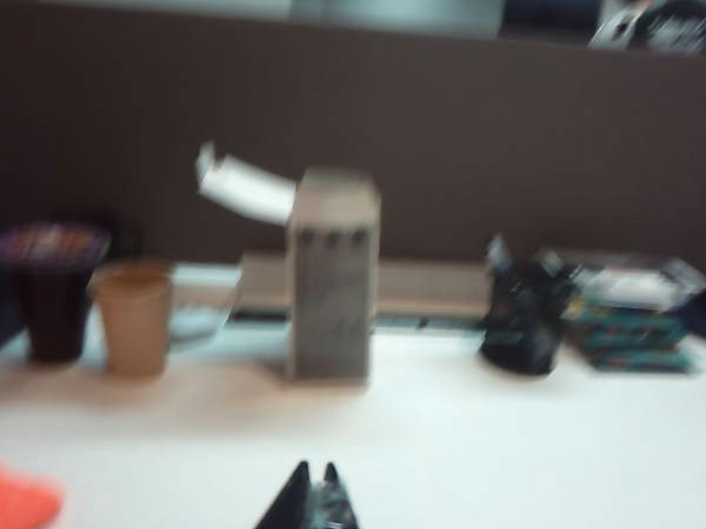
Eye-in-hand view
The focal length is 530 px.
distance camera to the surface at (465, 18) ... 2267 millimetres
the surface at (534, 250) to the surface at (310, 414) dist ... 436 millimetres
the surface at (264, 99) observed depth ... 667 millimetres
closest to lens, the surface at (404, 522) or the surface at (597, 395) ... the surface at (404, 522)
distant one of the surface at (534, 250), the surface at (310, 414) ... the surface at (534, 250)
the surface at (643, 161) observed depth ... 718 millimetres
